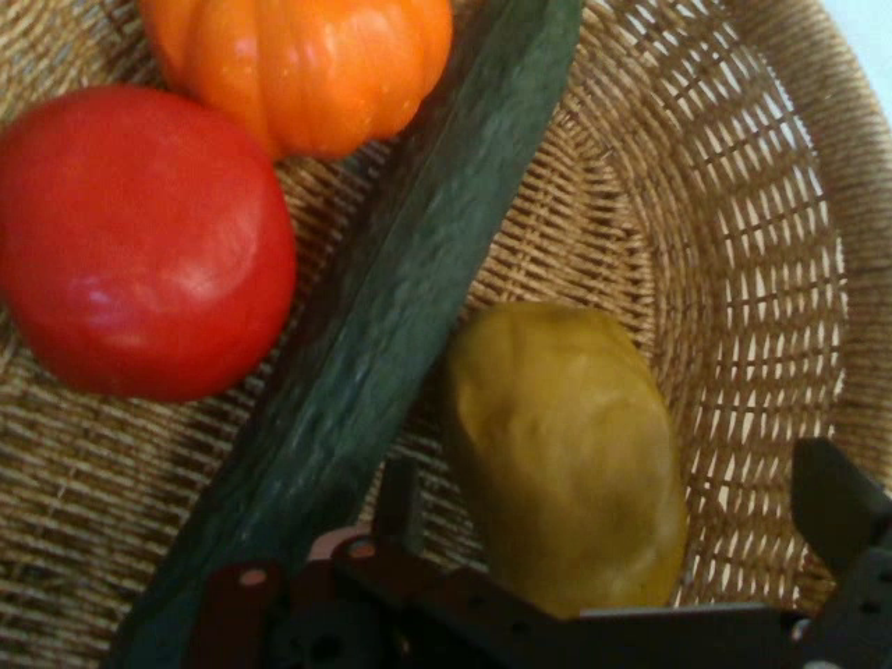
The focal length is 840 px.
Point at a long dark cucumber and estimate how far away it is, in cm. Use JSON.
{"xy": [382, 326], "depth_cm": 21.1}
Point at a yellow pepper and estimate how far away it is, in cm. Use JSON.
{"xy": [570, 453], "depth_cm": 20.6}
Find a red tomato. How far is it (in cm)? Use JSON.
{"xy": [140, 244], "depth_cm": 18.4}
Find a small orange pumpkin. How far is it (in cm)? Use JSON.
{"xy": [300, 63], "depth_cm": 20.7}
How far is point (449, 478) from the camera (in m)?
0.251
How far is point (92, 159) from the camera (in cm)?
18.6
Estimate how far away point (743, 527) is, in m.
0.239
